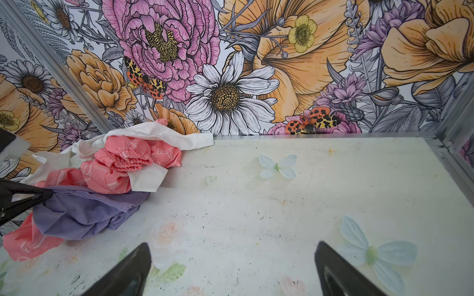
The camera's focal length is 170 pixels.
Q: If I poke the lavender cloth located at x=79, y=212 on its right side, will it slide toward the centre of the photo?
A: no
Q: Starting from the middle of the photo, should the arm slide right or left to avoid the white cloth located at x=147, y=178?
A: right
